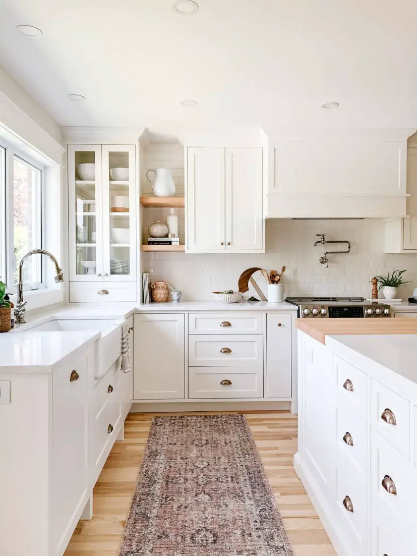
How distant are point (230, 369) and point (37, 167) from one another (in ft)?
7.59

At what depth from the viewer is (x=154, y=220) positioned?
3955 millimetres

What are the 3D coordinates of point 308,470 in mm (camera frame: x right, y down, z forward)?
(549, 1060, 2193)

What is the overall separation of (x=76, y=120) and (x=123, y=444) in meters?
2.59

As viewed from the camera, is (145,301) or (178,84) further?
(145,301)

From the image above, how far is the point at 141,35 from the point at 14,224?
157cm

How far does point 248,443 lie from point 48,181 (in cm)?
265

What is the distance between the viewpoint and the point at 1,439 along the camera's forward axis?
133 cm

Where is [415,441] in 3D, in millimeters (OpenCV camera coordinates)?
(550, 434, 1062)

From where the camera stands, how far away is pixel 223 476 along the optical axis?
236cm

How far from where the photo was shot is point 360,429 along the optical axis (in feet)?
4.80

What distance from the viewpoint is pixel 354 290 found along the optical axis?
4008mm

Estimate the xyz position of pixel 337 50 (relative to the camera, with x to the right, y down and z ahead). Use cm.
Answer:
(72, -127, 222)

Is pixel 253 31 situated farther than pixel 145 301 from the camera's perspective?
No

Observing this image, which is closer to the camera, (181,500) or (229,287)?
(181,500)

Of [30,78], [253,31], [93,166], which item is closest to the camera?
[253,31]

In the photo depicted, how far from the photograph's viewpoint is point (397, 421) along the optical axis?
1174 millimetres

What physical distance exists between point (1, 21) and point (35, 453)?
197cm

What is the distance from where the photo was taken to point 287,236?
399cm

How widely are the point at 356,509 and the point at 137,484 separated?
1298 mm

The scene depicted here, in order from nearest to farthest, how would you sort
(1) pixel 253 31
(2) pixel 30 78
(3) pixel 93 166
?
(1) pixel 253 31 → (2) pixel 30 78 → (3) pixel 93 166

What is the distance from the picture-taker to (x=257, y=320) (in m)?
3.42

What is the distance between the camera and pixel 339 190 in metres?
3.51
